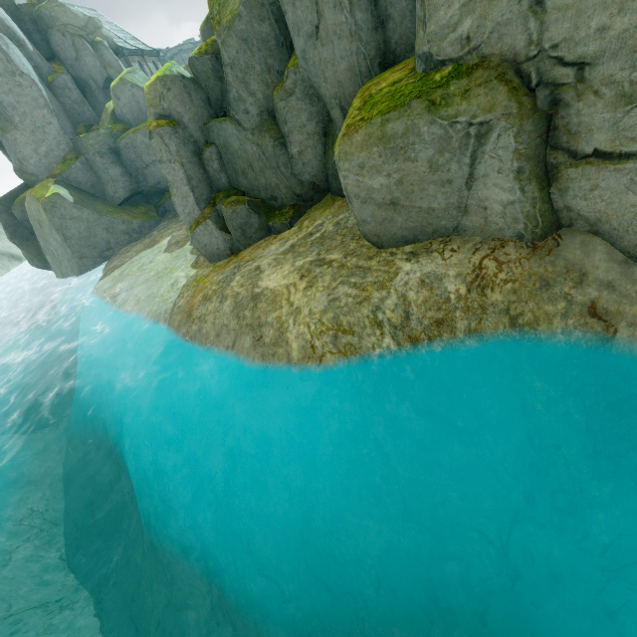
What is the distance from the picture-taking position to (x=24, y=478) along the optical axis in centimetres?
1499

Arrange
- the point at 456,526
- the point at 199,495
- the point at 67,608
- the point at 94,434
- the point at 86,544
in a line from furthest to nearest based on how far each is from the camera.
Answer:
the point at 94,434 > the point at 86,544 > the point at 67,608 > the point at 199,495 > the point at 456,526

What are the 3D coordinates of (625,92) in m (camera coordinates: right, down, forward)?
(3.91, -2.88, 4.05)

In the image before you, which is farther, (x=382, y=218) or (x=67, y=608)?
(x=67, y=608)

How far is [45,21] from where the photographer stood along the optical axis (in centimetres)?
2359

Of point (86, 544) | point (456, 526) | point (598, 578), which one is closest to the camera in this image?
point (598, 578)

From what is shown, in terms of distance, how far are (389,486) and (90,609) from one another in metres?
11.9

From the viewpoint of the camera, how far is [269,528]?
23.0 feet

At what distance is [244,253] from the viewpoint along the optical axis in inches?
446

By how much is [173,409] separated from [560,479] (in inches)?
365

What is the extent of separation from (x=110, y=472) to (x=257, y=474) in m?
11.5

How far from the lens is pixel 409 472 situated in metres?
6.32

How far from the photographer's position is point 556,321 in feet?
17.3

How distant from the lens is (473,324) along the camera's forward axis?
585cm

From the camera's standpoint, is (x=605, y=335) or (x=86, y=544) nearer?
(x=605, y=335)

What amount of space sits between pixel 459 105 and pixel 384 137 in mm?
1229

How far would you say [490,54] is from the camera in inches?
193

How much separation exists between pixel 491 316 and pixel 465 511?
12.0 feet

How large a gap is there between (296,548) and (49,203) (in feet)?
83.3

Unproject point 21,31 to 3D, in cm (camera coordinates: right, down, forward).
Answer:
(-2170, -2098, 2327)

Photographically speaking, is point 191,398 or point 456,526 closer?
point 456,526

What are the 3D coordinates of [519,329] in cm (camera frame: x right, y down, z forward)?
(349, 20, 554)

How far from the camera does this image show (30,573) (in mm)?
12094
